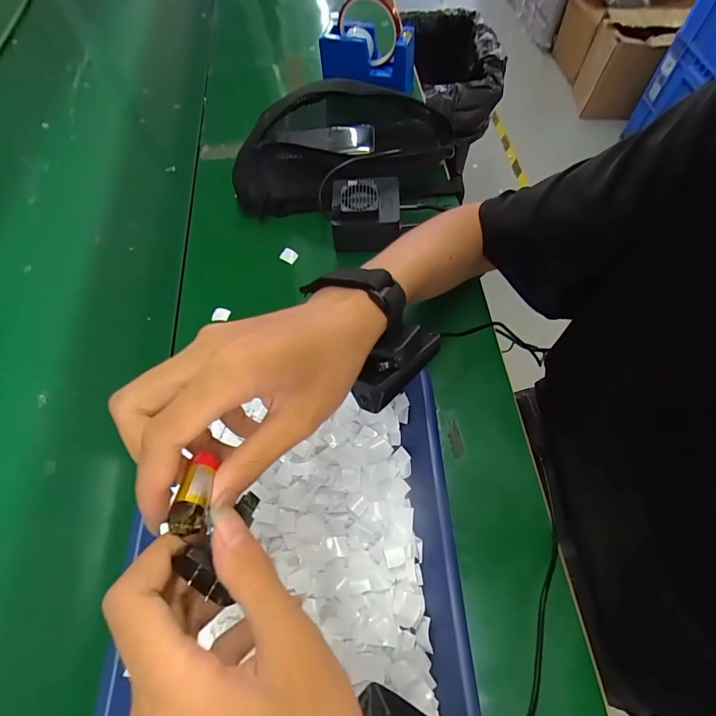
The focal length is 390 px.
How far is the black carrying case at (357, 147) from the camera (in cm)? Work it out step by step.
Edge pixels: (233, 189), (449, 122)
Physical span ≈ 29.5 cm
Apparent span = √((449 - 233)² + (189 - 122)²) = 226 px
Depth = focal length · physical span / apparent span = 390 · 29.5 / 226 = 50.9 cm
